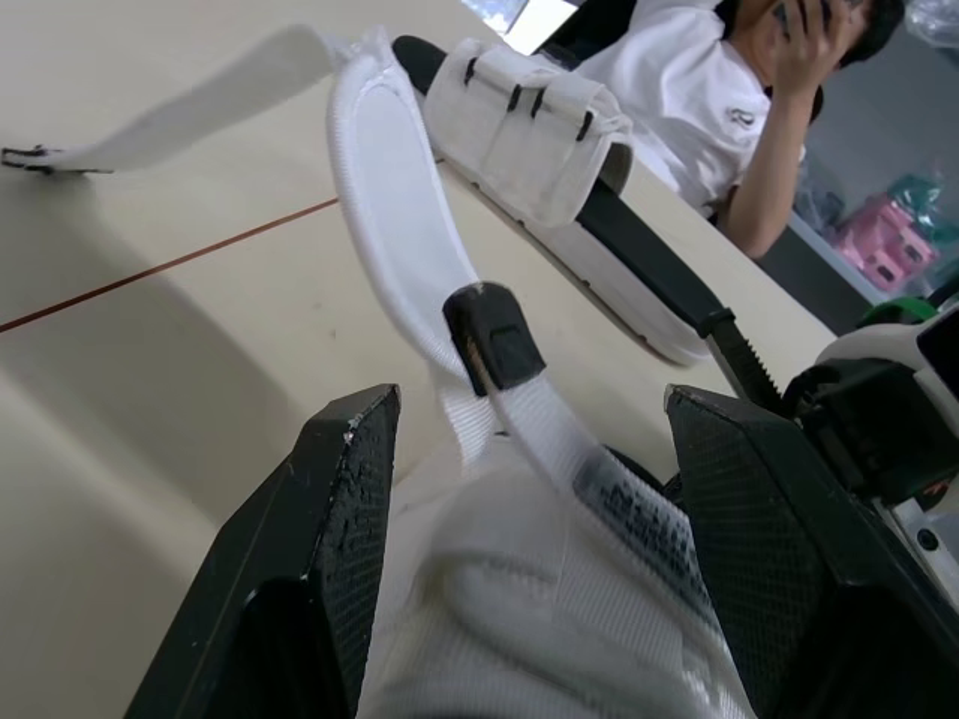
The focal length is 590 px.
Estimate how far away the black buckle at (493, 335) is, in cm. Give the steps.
Physical size ≈ 1.3 cm
Edge pixels: (457, 351), (524, 322)
Size in the image = sqrt((524 - 457)^2 + (351 - 322)^2) = 73 px
Depth = focal length * physical size / size in the image = 590 * 1.3 / 73 = 10.5 cm
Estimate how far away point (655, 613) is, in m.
0.089
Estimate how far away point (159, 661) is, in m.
0.057
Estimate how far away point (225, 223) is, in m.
0.193
